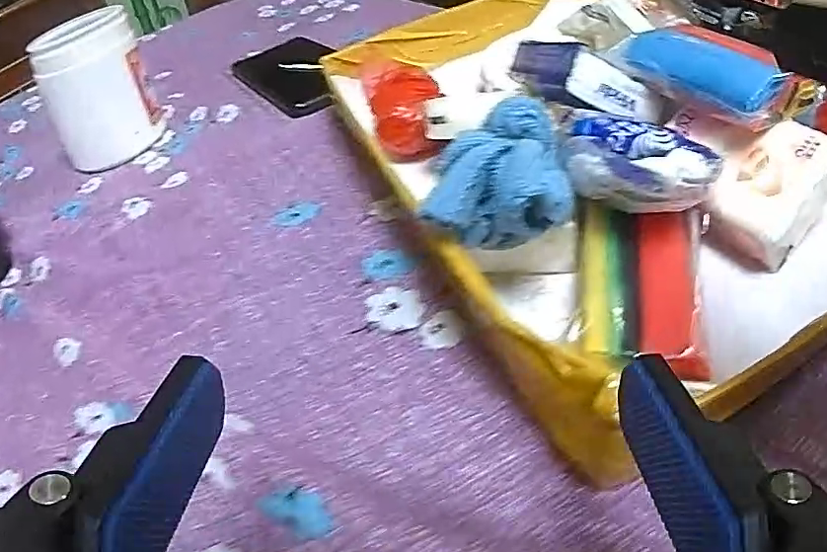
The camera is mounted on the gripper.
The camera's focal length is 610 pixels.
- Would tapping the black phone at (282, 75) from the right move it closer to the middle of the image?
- No.
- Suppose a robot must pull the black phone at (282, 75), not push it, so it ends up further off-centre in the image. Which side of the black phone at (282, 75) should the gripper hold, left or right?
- Left.
